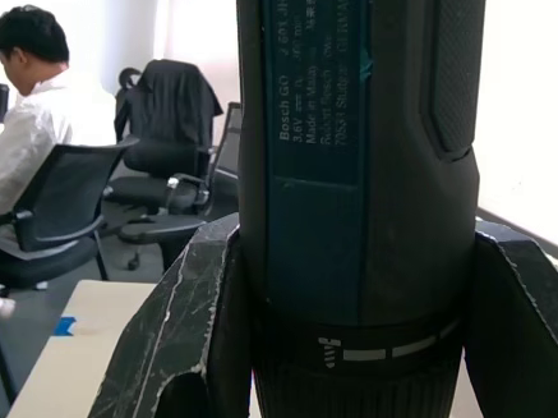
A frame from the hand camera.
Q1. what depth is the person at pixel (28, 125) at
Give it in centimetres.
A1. 155.2 cm

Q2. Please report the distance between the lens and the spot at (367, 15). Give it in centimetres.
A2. 5.7 cm

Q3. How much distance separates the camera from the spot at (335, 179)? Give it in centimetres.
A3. 6.4 cm

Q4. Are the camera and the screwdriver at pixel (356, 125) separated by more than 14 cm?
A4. nope

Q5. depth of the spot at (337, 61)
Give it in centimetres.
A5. 6.0 cm

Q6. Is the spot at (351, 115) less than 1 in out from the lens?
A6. nope

